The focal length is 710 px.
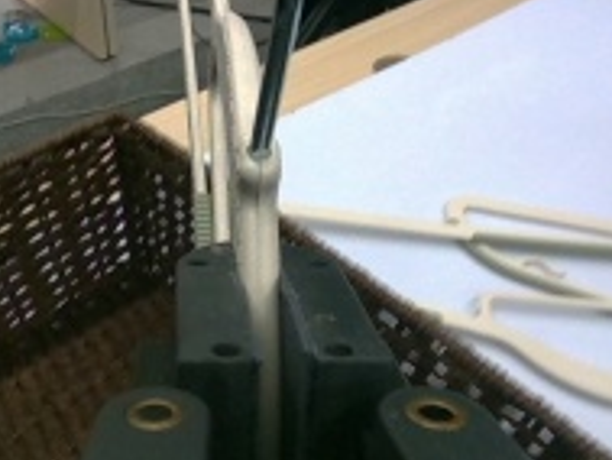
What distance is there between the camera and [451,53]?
0.656m

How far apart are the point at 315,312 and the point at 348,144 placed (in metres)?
0.464

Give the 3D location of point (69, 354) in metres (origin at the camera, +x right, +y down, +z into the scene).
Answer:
(-0.133, 0.070, 0.377)

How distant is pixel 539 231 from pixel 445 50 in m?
0.233

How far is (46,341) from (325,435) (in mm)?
336

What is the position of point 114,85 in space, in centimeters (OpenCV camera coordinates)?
(-49.5, -37.2, 177.2)

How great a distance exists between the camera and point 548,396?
1.307 feet

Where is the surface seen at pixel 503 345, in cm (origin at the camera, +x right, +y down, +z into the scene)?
(11.0, 6.6, 41.9)

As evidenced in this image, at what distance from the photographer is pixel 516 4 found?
30.48 inches

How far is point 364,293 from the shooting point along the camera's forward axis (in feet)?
0.913

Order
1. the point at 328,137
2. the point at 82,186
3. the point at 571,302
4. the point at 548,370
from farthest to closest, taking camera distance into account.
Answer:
the point at 328,137
the point at 571,302
the point at 548,370
the point at 82,186

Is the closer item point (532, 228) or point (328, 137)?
point (532, 228)

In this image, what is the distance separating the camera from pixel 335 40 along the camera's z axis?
706 mm

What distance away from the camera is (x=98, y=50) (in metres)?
1.845

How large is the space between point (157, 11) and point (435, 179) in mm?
1754

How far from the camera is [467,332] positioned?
1.385ft

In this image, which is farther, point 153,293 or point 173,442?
point 153,293

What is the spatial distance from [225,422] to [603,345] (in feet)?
1.285

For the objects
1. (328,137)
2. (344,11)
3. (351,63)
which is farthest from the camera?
(344,11)

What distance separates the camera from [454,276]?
1.500 ft

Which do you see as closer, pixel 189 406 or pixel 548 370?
pixel 189 406

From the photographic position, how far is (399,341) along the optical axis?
0.906ft

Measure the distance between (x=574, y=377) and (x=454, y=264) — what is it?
9.8 cm
